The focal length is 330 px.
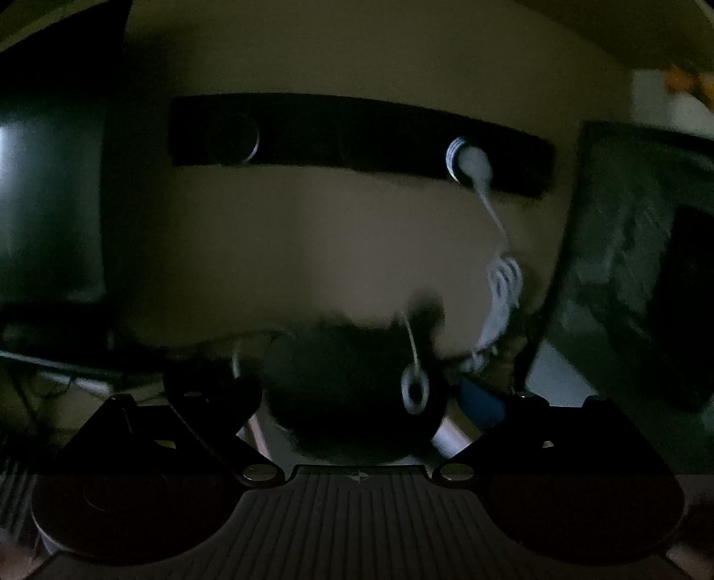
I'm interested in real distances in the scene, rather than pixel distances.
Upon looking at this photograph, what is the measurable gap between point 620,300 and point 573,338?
0.09 m

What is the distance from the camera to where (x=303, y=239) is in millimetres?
395

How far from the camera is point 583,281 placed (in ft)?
1.09

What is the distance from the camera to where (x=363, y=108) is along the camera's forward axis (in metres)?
0.33

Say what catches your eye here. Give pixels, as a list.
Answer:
- white ring [413, 391]
- black plush toy [344, 393]

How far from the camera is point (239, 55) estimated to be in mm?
288

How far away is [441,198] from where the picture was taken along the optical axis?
395mm

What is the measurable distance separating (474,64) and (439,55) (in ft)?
0.15

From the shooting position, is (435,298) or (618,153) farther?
(435,298)

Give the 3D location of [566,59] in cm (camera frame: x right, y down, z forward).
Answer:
(29.7, -33.7, 31.4)

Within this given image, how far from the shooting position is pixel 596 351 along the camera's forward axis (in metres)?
0.31

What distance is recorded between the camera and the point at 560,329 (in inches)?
14.69

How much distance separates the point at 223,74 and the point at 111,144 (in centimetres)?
16.8

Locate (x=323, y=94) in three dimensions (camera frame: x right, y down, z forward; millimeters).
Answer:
(-39, -223, 321)

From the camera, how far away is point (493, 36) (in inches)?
11.87

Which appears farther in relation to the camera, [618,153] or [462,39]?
[462,39]

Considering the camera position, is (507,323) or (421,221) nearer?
(421,221)

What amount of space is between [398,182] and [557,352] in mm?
297
